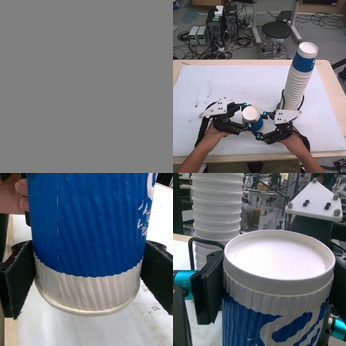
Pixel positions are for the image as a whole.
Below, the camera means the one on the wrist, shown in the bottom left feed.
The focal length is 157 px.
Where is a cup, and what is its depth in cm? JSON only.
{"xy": [87, 238], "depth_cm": 7.3}
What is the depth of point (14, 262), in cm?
7.8
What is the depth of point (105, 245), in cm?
7.5
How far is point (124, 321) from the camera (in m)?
0.18
